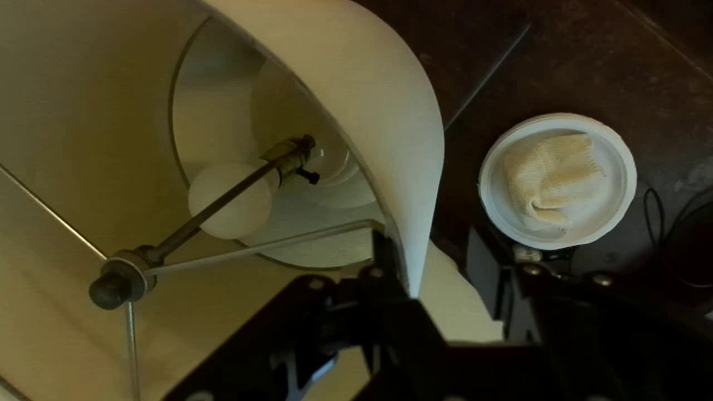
How far apart are the white plate located at (489,179) and the crumpled cream cloth located at (552,172) in real space, point to point (metres)?

0.105 m

Compute the depth of the crumpled cream cloth located at (552,172) in camera coordinates. [metres]

0.711 m

Which of the point at (267,380) or the white plate located at (489,179) is the shorter distance from the camera?

the point at (267,380)

What's the distance from my viewpoint to the point at (650,135) (metres)?

0.690 m

Find out if the point at (442,281) is farther than 1 m from the camera
(yes/no)

no

Is it the point at (350,294) or the point at (534,33) that's closer to the camera?

the point at (350,294)

Check whether the distance from the camera to the point at (582,65) is below 0.4 m. (yes/no)

no

